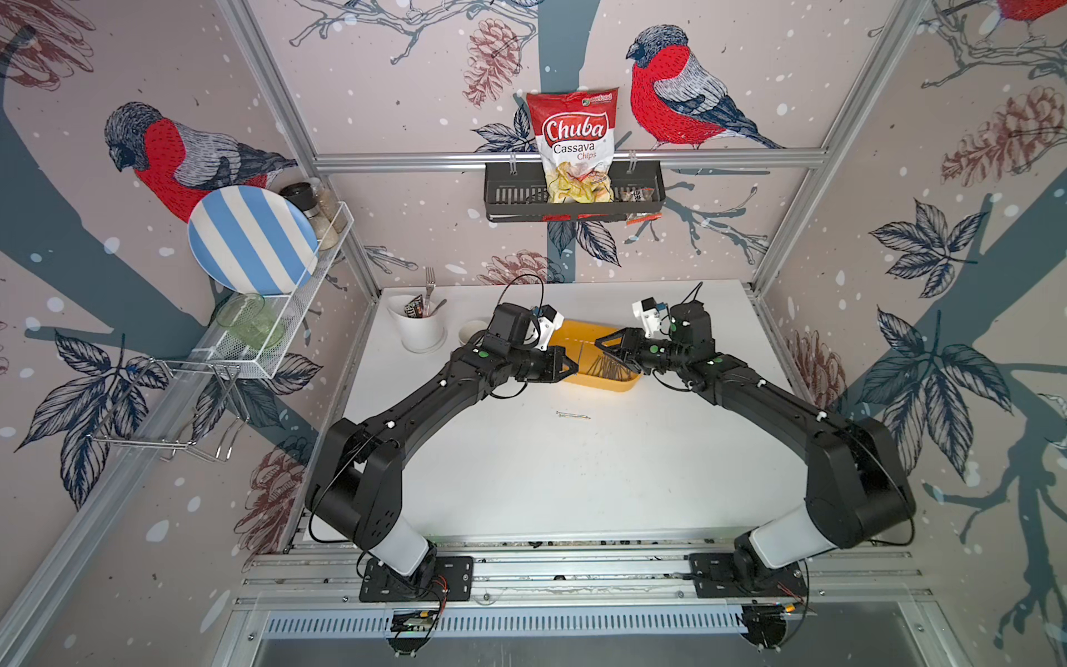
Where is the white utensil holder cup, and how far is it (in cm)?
(419, 333), 102.1 cm
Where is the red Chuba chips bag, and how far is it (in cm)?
(579, 169), 86.9 cm
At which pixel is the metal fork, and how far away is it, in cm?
(428, 273), 107.3 cm
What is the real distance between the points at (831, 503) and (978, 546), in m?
0.456
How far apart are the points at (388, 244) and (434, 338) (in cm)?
33.3
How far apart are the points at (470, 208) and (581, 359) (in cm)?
53.5
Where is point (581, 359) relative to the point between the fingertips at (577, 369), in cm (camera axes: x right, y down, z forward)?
1.0, -1.9, 1.9
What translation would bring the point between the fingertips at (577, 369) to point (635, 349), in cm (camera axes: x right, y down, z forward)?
10.2, -4.6, -7.5
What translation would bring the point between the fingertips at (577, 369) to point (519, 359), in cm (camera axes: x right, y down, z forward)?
-11.0, -3.1, -11.3
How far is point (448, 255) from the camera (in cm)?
120.2
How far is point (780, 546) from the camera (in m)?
0.592
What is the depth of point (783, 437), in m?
0.531
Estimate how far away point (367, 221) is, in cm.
110.2
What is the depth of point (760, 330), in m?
1.145
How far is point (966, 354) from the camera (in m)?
0.663
